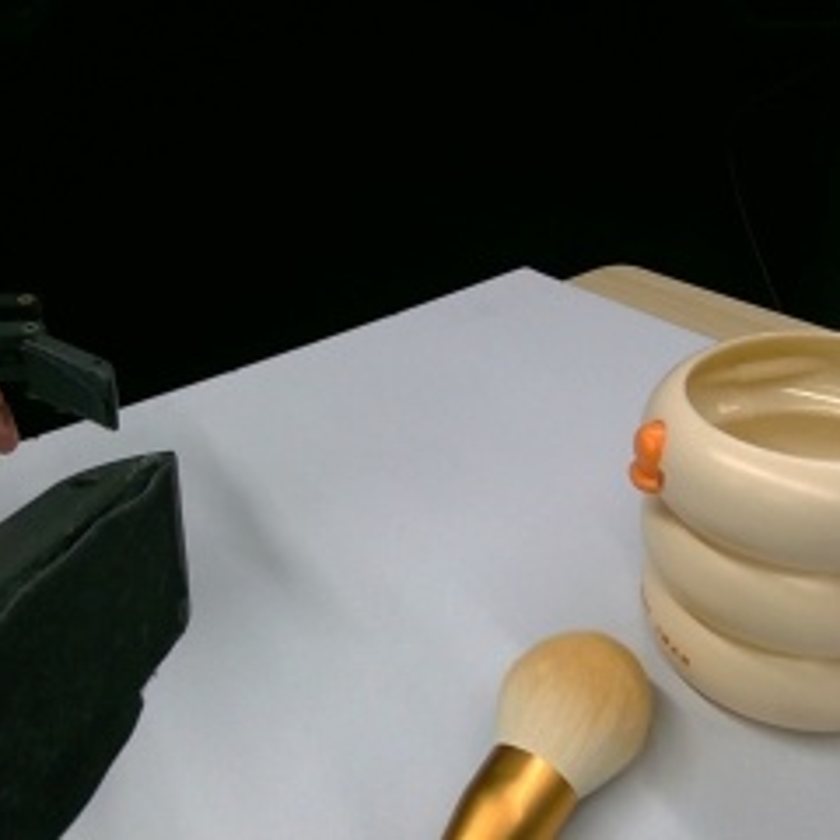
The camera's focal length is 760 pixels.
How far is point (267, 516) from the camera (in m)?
0.375
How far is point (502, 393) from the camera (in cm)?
44.9
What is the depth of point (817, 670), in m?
0.220
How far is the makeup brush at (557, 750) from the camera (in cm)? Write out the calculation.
Actual size: about 3.8 cm
Edge pixels: (493, 725), (617, 773)
Size in the image = sqrt((617 - 493)^2 + (773 - 725)^2) = 133 px
Depth = focal length * actual size / size in the image = 760 * 3.8 / 133 = 21.7 cm
